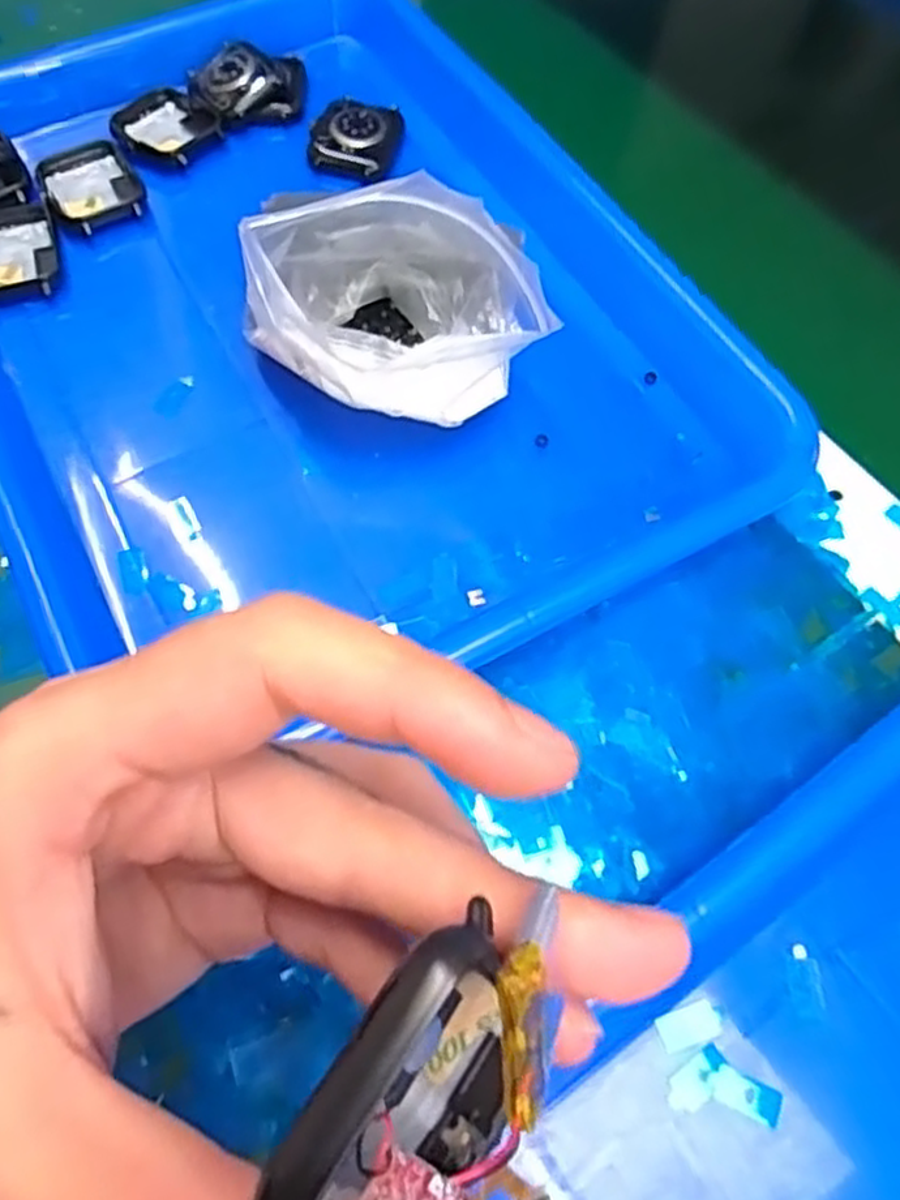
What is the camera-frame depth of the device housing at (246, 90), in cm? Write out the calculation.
Edges: (187, 84), (306, 84)
True size parallel to the image plane: about 5.4 cm
Size in the image = 306 - 187 = 119 px
Focal length: about 890 px
Distance = focal length * true size / size in the image = 890 * 5.4 / 119 = 40.4 cm
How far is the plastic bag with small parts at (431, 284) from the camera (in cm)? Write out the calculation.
Edges: (246, 323), (561, 325)
True size parallel to the image plane: about 10.7 cm
Size in the image = sqrt((561 - 246)^2 + (325 - 323)^2) = 315 px
Distance = focal length * true size / size in the image = 890 * 10.7 / 315 = 30.2 cm
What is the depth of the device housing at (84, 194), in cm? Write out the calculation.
Edges: (47, 206), (136, 174)
True size parallel to the image plane: about 4.0 cm
Size in the image = sqrt((136 - 47)^2 + (206 - 174)^2) = 95 px
Distance = focal length * true size / size in the image = 890 * 4.0 / 95 = 37.5 cm
